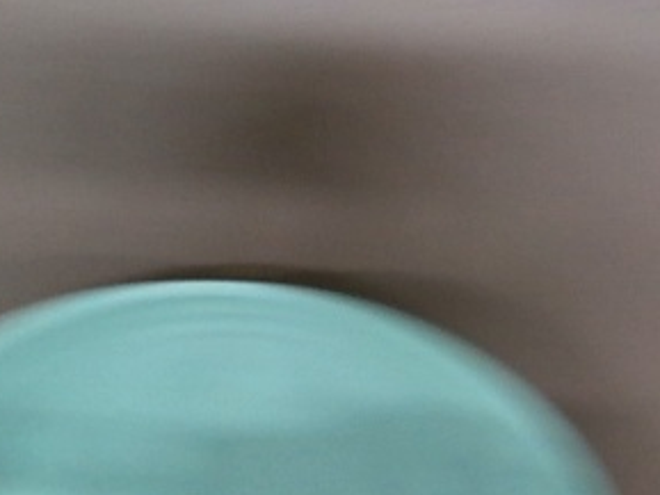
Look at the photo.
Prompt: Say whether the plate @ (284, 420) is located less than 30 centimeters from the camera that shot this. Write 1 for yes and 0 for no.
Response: 1

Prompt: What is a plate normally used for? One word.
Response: Eating

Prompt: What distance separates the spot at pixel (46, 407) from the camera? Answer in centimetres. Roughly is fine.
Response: 22 centimeters

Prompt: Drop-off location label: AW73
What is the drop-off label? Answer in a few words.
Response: AW73

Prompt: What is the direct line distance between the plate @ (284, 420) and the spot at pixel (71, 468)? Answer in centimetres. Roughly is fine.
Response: 5 centimeters

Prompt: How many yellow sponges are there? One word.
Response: Zero

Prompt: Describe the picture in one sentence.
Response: A blurry close-up shows part of a round, teal, plate-like object against a plain brownish-grey surface.

